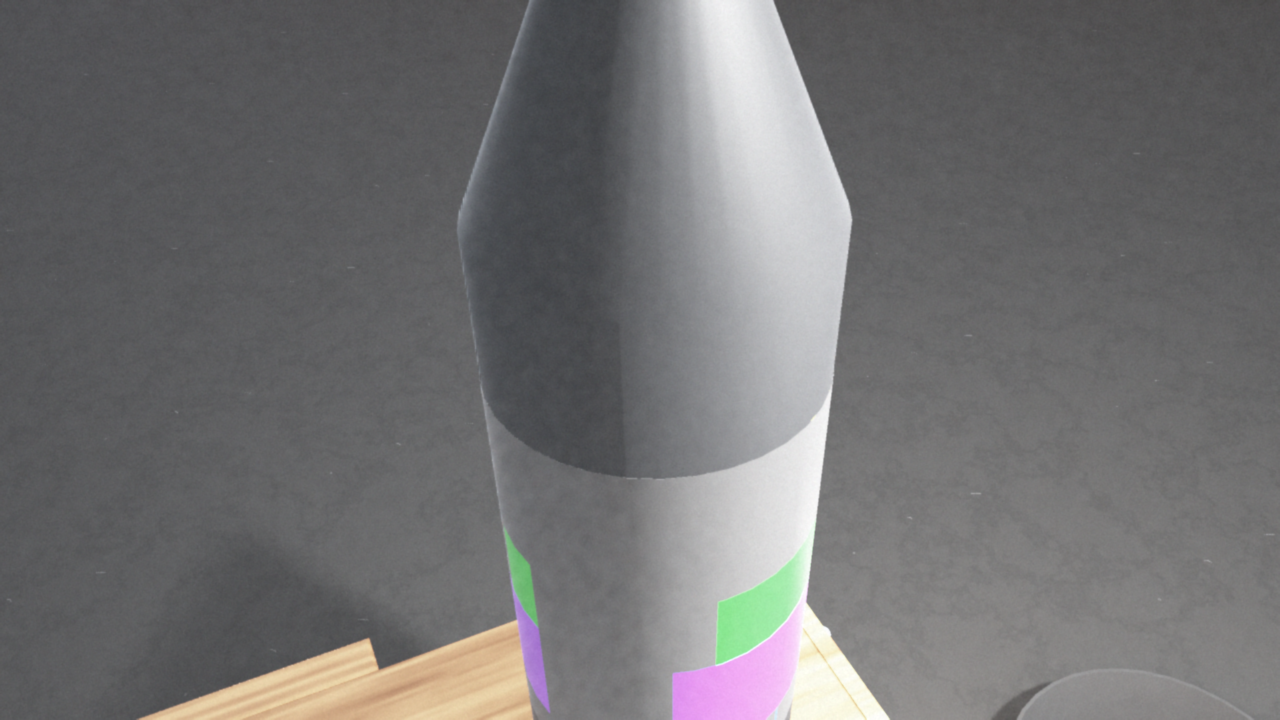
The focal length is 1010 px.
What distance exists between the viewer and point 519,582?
235 mm

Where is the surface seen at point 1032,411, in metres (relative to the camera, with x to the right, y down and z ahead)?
(0.467, 0.061, 1.198)

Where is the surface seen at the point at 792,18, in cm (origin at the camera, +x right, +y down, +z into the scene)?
(34.2, -76.6, 225.7)

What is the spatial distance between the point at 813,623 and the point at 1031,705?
599 millimetres

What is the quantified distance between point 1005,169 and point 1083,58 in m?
0.550

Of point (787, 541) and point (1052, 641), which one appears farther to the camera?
point (1052, 641)

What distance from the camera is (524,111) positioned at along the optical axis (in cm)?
16.7

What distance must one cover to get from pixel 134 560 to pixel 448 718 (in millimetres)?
870

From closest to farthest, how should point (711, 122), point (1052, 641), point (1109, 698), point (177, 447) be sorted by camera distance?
point (711, 122) < point (1109, 698) < point (1052, 641) < point (177, 447)

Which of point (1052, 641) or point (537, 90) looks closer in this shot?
point (537, 90)

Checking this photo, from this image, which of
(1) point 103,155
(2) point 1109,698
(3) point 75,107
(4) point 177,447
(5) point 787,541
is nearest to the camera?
(5) point 787,541

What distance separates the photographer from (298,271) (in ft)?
4.846

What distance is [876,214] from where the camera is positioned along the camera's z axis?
1.568 m

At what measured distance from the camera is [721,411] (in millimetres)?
180

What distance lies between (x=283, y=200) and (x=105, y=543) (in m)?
0.739

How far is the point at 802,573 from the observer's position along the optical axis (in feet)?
0.769

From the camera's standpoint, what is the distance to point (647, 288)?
16.5cm

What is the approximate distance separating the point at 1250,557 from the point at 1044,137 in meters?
0.957

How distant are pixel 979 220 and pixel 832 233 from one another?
146.5 cm

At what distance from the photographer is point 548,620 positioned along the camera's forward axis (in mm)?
230

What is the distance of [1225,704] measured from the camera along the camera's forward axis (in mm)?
837

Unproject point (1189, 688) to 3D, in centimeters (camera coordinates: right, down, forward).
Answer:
(46.4, 27.8, 85.1)
